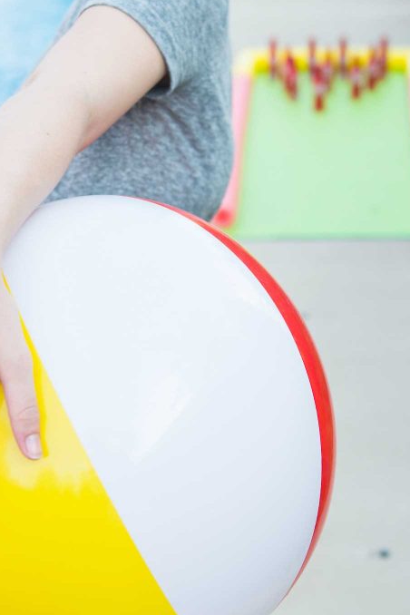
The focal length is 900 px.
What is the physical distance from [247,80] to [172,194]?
381 centimetres

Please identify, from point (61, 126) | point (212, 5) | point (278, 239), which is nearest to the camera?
point (61, 126)

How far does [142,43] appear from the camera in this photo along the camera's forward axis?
1115 mm

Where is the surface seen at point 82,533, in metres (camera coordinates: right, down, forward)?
(-0.14, 0.26, 1.05)

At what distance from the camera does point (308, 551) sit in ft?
4.23

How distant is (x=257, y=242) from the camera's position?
12.3 ft

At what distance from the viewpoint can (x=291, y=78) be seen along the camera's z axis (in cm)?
497

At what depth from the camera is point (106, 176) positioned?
4.58 feet

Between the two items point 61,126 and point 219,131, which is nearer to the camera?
point 61,126

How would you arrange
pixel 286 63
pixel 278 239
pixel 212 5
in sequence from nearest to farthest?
pixel 212 5 < pixel 278 239 < pixel 286 63

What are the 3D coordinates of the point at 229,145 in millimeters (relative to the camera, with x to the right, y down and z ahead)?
(42, -281, 1542)

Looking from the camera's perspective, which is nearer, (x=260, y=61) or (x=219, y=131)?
(x=219, y=131)

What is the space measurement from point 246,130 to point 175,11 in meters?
3.52

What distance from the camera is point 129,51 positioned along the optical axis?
3.61 feet

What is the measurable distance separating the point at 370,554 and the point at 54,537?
139 centimetres

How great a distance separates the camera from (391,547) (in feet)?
7.45

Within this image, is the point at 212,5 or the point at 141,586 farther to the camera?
the point at 212,5

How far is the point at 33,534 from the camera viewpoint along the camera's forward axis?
1.04 m

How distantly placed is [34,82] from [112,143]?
33 cm

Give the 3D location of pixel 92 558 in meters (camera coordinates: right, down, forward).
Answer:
(-0.13, 0.29, 1.05)

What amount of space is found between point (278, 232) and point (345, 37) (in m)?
2.73

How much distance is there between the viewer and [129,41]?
3.61 ft

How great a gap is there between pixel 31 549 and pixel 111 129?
0.64 metres
